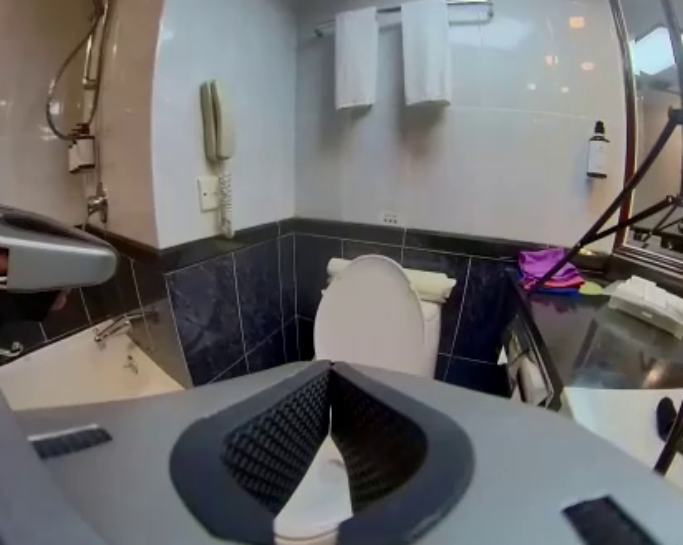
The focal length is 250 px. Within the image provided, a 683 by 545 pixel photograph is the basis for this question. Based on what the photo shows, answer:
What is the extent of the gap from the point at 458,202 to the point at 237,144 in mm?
719

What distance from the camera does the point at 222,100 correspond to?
20.07 inches

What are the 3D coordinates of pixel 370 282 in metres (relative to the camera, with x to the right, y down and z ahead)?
(0.087, 0.031, 0.748)

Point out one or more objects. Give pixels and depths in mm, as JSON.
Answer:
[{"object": "raised lid", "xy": [372, 315], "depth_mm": 758}]

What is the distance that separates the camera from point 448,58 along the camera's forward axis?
52.1 cm

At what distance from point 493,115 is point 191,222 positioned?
3.048 ft

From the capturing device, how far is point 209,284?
693mm

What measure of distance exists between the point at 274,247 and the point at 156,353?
59.0 cm

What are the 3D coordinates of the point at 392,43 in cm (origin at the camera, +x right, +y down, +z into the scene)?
(17.9, -76.0, 63.0)

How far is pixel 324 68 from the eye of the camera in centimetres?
75.1

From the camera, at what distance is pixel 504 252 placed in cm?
72.9

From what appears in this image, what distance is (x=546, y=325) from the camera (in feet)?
1.453

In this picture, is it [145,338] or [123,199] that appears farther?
[145,338]

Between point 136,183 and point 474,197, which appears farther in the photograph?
point 474,197

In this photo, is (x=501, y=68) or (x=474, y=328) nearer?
(x=501, y=68)

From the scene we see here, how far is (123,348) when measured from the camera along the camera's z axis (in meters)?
0.870

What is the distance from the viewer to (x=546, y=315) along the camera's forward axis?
475 mm

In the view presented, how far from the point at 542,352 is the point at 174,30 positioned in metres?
1.071
